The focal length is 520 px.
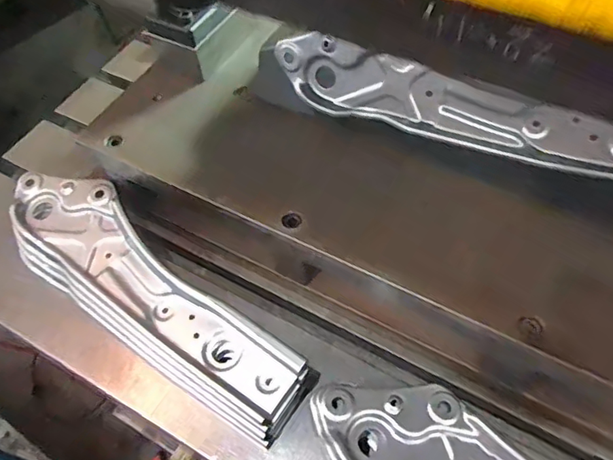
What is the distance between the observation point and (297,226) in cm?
53.8

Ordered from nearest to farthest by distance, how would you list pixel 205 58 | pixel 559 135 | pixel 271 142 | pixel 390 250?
pixel 559 135, pixel 390 250, pixel 271 142, pixel 205 58

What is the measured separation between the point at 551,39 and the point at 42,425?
1.652 meters

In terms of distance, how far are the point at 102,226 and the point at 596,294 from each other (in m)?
0.544

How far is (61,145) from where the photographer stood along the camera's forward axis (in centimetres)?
84.2

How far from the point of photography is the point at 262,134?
59.3cm

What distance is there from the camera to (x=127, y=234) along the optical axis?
2.060ft

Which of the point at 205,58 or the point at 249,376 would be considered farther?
the point at 205,58

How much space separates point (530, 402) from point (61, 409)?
144.9 cm

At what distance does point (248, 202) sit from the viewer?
0.553m

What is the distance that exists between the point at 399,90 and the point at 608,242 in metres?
0.248

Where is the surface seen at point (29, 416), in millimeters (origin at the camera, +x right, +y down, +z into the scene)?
(-796, 536, 1521)

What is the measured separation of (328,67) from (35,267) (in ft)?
1.469

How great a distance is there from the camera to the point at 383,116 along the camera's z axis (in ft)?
1.797

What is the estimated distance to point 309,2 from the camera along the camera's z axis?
1.443 ft

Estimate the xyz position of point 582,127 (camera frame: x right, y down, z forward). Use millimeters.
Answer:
(243, -90, 454)

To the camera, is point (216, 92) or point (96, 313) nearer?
point (96, 313)

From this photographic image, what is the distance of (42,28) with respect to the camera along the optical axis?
8.156ft

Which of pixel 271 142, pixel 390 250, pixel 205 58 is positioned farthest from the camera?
pixel 205 58

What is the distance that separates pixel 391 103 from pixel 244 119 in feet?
0.569

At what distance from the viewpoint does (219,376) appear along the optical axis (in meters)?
0.542

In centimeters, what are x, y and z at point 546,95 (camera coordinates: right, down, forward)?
(21.1, -11.8, 45.3)

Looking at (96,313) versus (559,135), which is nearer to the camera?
(559,135)
